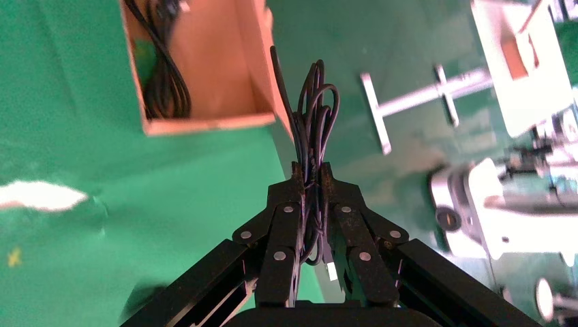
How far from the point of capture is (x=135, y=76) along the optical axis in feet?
1.18

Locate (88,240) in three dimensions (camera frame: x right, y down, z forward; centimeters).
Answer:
(-22.8, 8.3, 33.1)

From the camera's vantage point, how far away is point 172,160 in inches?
15.59

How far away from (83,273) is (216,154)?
0.689 feet

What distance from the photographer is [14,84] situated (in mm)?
317

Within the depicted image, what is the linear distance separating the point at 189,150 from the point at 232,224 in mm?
121

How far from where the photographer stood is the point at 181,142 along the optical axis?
0.41 meters

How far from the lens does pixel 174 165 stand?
0.40m

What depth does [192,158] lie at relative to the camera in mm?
411

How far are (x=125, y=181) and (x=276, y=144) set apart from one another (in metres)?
0.23

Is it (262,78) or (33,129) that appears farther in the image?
(262,78)

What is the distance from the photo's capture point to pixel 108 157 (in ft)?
1.17

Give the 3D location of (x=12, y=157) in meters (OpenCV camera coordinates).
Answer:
(-0.290, -0.009, 0.307)

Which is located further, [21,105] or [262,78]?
[262,78]

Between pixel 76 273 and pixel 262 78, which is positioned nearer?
pixel 76 273

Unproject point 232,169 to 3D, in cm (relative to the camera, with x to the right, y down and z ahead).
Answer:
(-8.6, 0.4, 44.2)

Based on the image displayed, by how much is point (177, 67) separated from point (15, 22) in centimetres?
17.2

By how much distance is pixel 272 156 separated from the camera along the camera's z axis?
483 mm

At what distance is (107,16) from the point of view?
1.240ft

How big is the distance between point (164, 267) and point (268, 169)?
0.20 metres

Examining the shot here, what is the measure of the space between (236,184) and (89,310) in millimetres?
226
